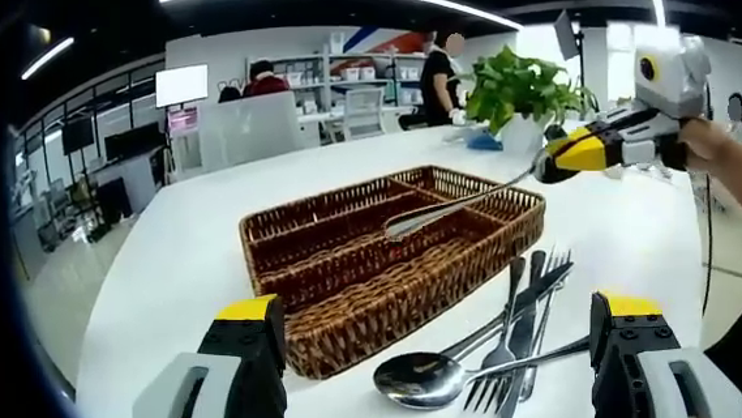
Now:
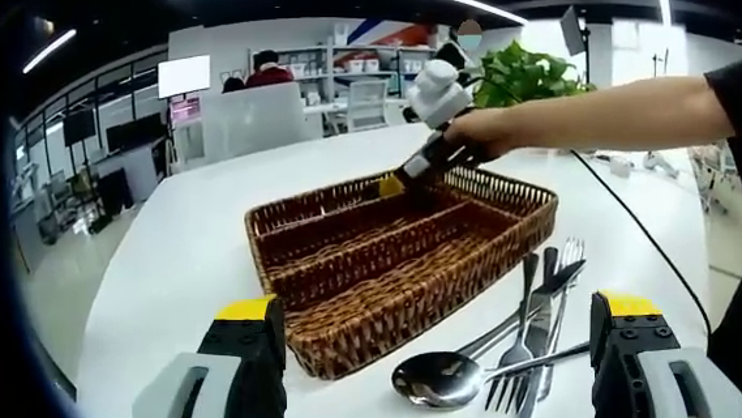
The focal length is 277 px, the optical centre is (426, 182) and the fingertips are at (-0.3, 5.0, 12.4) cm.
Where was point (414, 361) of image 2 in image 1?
[396, 361]
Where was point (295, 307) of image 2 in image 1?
[286, 310]
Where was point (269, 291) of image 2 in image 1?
[261, 295]
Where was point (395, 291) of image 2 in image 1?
[382, 295]
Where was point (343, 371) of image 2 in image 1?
[330, 371]
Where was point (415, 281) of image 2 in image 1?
[401, 284]
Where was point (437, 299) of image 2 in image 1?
[420, 302]
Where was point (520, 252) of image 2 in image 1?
[507, 256]
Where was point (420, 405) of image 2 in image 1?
[403, 405]
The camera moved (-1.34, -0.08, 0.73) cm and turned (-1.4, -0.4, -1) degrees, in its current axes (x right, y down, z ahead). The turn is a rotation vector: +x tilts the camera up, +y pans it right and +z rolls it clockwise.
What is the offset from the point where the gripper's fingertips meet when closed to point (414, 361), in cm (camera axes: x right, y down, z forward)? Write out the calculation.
In image 1: (396, 361)
Lens distortion: too large to triangulate
Depth ≈ 15.4 cm
Right of the camera ≈ -0.8 cm
Down from the camera ≈ 11.7 cm
Offset = (right, down, depth) - fingertips = (-0.8, 11.7, 15.4) - (-0.3, 5.0, 12.4) = (-0.5, 6.7, 3.0) cm
Is that point where the fingertips would close? no
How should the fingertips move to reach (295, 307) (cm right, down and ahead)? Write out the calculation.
In image 1: (286, 310)
Lens distortion: too large to triangulate
Depth ≈ 21.1 cm
Right of the camera ≈ -11.8 cm
Down from the camera ≈ 11.3 cm
Offset = (right, down, depth) - fingertips = (-11.8, 11.3, 21.1) - (-0.3, 5.0, 12.4) = (-11.5, 6.3, 8.7) cm
Is that point where the fingertips would close? no
